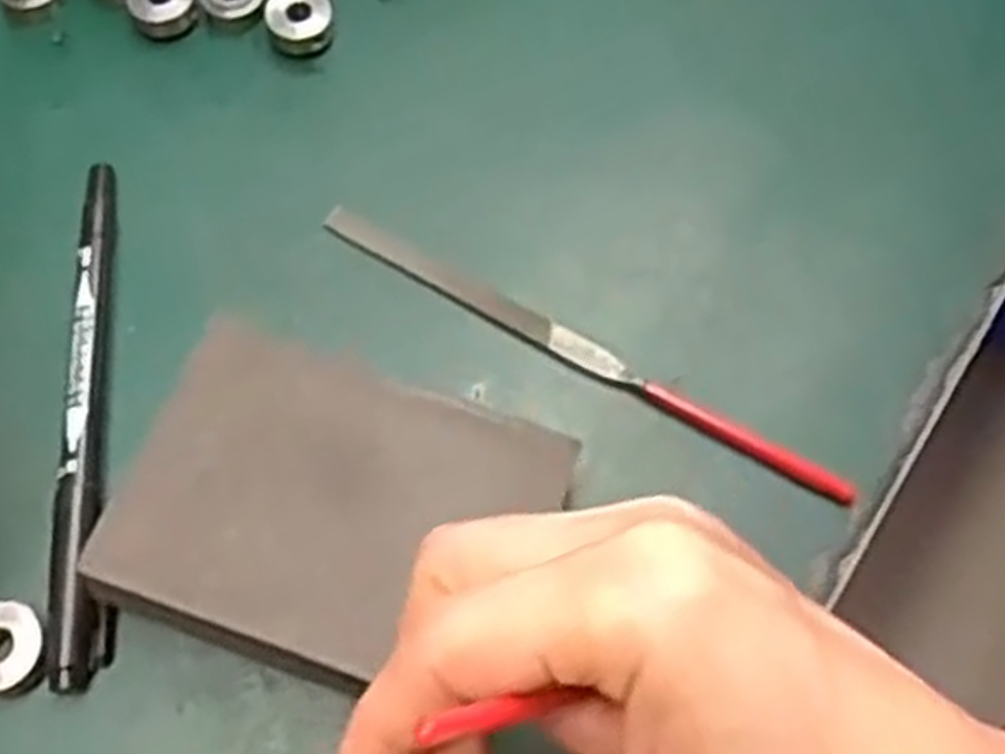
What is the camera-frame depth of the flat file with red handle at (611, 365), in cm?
32.0
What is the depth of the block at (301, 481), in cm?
28.4
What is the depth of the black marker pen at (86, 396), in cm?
30.9
